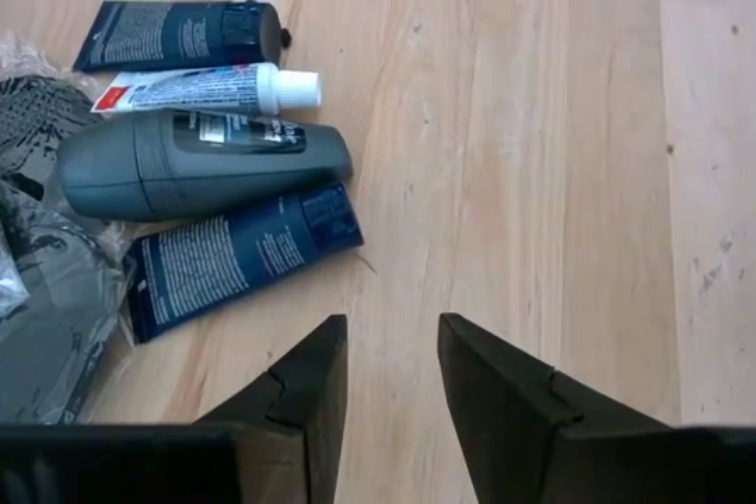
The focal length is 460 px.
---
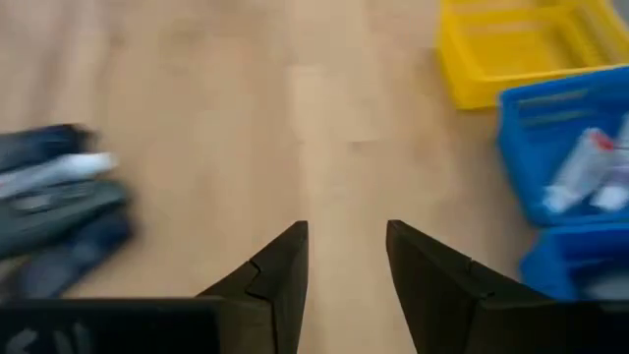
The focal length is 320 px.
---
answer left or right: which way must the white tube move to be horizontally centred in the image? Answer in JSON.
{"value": "left"}
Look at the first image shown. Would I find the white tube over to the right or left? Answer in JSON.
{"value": "left"}
